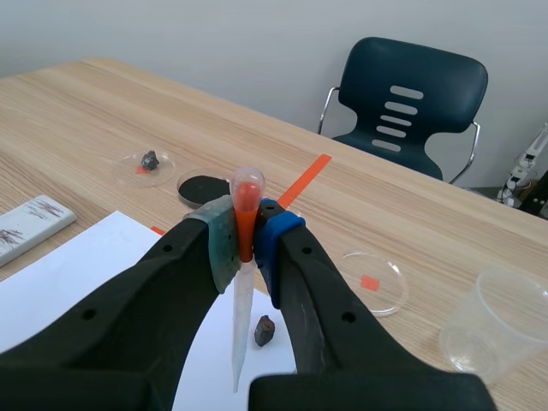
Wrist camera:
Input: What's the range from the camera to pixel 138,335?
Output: Approximately 6.8 cm.
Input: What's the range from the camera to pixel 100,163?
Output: Approximately 52.2 cm.
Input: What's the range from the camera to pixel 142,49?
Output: Approximately 106.1 cm.
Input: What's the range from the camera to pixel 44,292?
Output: Approximately 34.7 cm.
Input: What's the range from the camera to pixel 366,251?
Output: Approximately 45.0 cm.
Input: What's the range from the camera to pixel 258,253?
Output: Approximately 10.8 cm.
